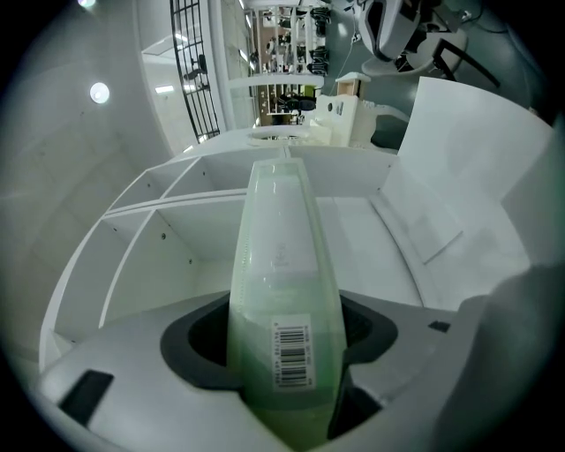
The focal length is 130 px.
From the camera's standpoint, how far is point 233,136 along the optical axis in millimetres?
1547

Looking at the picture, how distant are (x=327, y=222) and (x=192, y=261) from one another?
1.651 ft

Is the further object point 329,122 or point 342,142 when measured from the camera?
point 329,122

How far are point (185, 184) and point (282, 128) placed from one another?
67.58 inches

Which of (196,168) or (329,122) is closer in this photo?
(196,168)

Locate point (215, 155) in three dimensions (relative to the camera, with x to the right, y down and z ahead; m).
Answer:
(-0.240, -0.250, 0.425)

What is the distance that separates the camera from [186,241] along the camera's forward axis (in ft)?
1.055

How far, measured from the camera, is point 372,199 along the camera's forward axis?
0.600 m

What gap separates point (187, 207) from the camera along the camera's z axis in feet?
0.785

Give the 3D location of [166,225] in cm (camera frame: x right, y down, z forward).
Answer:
(-27.9, 0.3, 26.3)

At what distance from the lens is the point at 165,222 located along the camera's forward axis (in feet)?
0.852

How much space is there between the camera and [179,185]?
0.315 m

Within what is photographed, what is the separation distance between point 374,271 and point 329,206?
1.093 feet

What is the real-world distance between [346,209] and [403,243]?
0.926 ft

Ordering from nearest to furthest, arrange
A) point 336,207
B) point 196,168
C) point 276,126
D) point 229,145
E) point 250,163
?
point 196,168, point 250,163, point 336,207, point 229,145, point 276,126

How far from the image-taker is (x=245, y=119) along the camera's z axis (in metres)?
3.998

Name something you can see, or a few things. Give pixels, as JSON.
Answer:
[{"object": "box", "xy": [278, 265]}]

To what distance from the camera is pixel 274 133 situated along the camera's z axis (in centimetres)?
137.6
